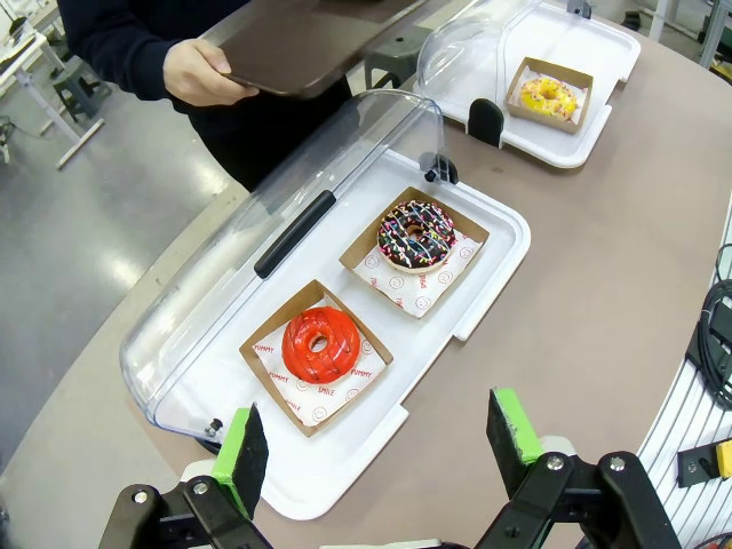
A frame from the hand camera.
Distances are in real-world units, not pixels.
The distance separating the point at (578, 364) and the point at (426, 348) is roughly 18.3 cm.
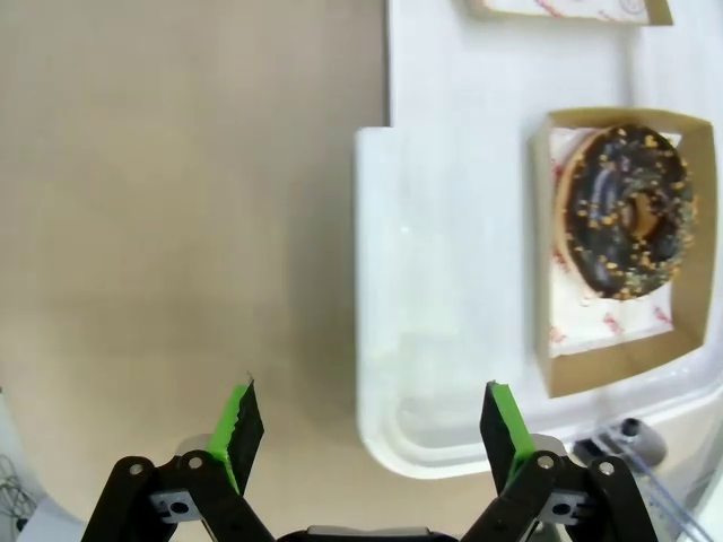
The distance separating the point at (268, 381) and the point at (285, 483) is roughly 7.5 cm.
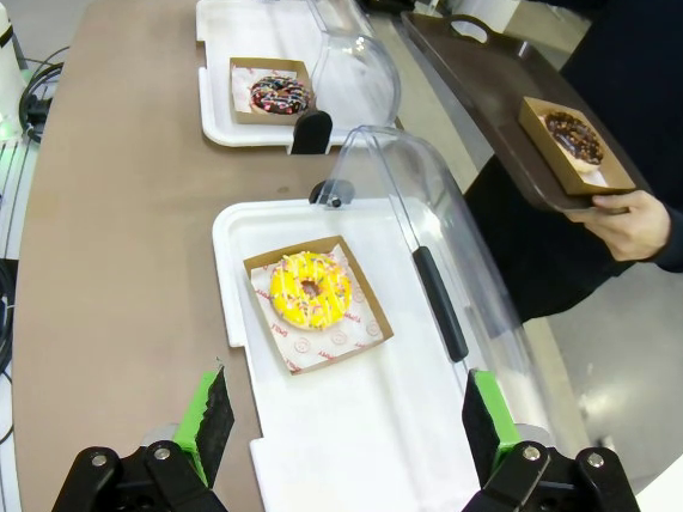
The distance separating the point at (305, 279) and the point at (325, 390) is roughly 12.6 cm.
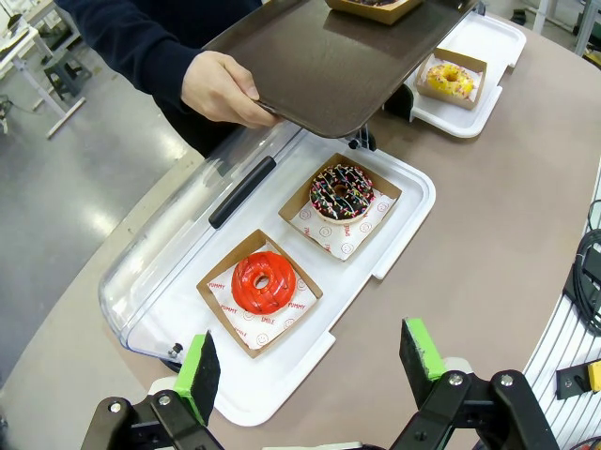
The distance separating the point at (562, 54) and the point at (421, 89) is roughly 48.7 cm.
